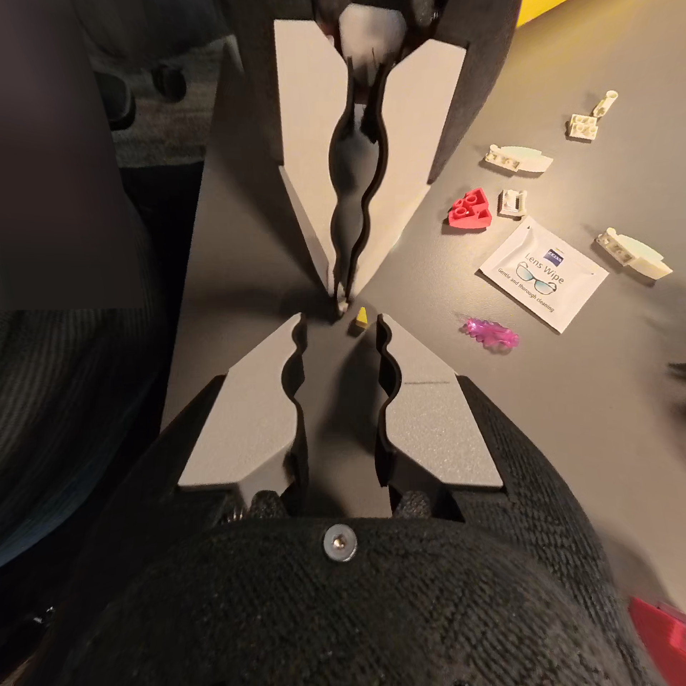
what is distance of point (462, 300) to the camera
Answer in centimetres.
Point (462, 300) sits about 16.0 centimetres away.
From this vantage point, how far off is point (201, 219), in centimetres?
17.4 centimetres.
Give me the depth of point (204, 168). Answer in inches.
It's about 7.3 inches away.
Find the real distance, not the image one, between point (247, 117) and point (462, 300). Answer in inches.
About 7.5 inches, straight-line.
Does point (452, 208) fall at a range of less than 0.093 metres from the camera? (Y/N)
N.
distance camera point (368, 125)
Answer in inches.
About 4.7 inches.
